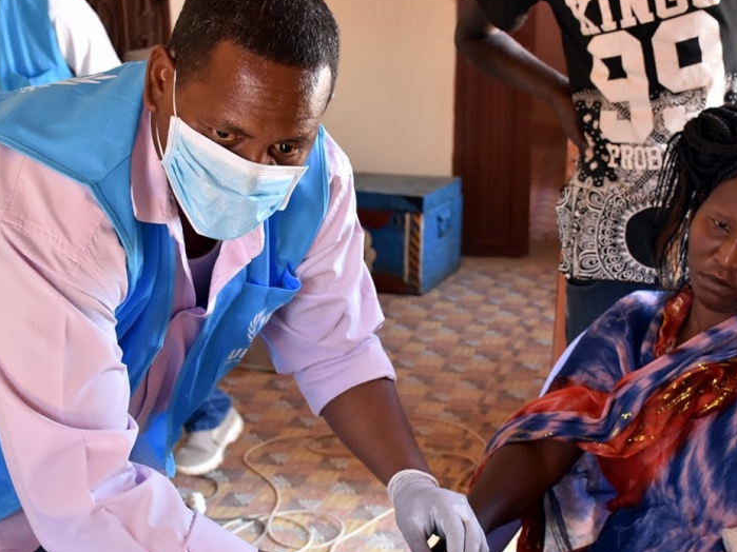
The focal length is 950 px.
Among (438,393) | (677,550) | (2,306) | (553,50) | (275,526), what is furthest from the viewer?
(553,50)

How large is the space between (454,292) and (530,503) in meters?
2.82

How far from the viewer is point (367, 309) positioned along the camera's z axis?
1.29 m

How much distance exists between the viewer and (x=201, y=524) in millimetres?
983

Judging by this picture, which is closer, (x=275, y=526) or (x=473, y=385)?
(x=275, y=526)

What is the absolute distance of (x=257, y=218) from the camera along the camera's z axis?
1034 mm

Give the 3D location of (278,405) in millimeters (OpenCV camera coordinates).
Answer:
(-279, 402, 2950)

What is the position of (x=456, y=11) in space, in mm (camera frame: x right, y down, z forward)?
(388, -1178, 4224)

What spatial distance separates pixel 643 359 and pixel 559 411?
0.47 ft

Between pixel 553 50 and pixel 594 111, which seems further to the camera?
pixel 553 50

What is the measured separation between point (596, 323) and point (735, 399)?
247 millimetres

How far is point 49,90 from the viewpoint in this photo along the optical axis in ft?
3.25

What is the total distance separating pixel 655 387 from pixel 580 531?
25 centimetres

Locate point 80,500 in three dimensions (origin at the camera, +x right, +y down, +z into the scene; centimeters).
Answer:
(-27, 21, 90)

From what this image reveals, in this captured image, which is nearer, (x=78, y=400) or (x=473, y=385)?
(x=78, y=400)

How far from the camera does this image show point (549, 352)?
11.1ft

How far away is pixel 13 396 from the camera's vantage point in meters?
0.87

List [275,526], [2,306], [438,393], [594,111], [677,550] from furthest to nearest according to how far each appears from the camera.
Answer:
1. [438,393]
2. [275,526]
3. [594,111]
4. [677,550]
5. [2,306]

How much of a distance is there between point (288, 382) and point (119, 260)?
87.5 inches

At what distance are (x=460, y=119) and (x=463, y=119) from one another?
0.01 meters

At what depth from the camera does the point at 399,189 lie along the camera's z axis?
406 cm

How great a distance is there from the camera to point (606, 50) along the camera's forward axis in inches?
60.9

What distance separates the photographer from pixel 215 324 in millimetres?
1153
